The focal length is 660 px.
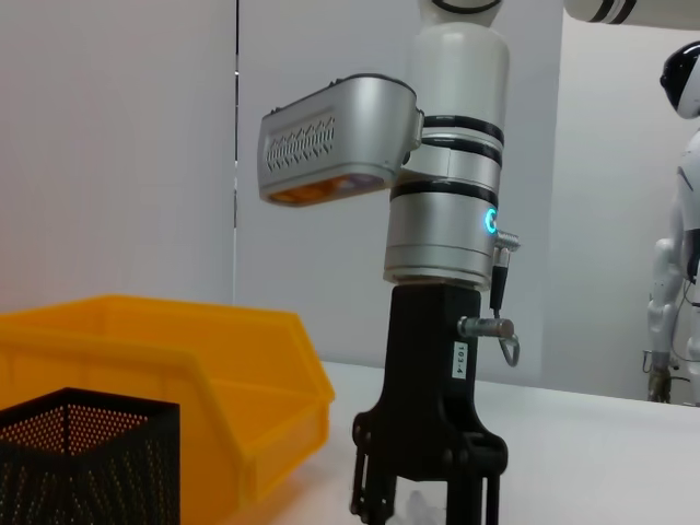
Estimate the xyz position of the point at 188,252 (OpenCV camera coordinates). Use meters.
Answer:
(-0.179, -0.015, 0.776)

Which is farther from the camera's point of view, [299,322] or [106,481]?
[299,322]

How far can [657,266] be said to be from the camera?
211.5cm

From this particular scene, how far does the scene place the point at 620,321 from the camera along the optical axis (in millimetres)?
2303

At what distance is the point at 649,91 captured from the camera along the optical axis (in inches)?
87.76

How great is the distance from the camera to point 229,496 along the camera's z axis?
0.39m

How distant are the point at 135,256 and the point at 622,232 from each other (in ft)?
6.50

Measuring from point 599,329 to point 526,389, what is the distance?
5.668ft

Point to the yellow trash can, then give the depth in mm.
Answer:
(164,372), 395 mm

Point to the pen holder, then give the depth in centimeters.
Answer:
(89, 459), 26.5 centimeters

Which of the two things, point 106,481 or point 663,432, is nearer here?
point 106,481

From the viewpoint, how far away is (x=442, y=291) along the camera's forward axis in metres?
0.36

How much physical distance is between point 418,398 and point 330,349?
18.94 inches

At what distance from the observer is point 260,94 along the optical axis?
847 mm

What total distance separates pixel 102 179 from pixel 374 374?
0.37 meters

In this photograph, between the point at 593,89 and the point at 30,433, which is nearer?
the point at 30,433

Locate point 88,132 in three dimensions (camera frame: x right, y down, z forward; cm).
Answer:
(-23.1, -12.0, 61.0)

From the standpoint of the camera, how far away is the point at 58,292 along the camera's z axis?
1.935 ft

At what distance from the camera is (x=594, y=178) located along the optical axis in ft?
7.54
